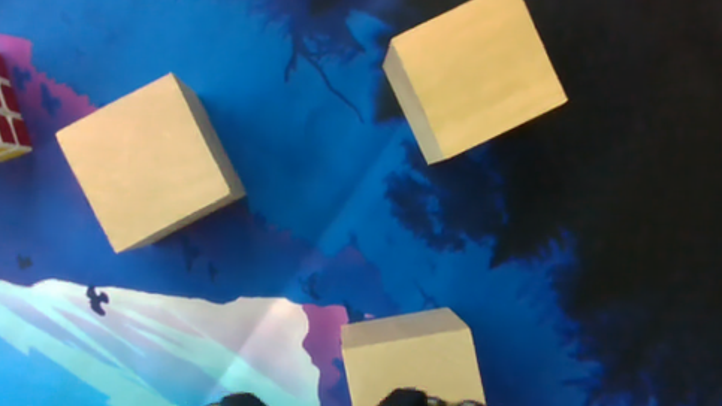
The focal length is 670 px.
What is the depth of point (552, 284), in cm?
35.6
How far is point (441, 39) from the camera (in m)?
0.30
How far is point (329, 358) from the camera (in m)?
0.36
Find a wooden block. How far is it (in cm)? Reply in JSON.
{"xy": [410, 351], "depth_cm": 29.7}
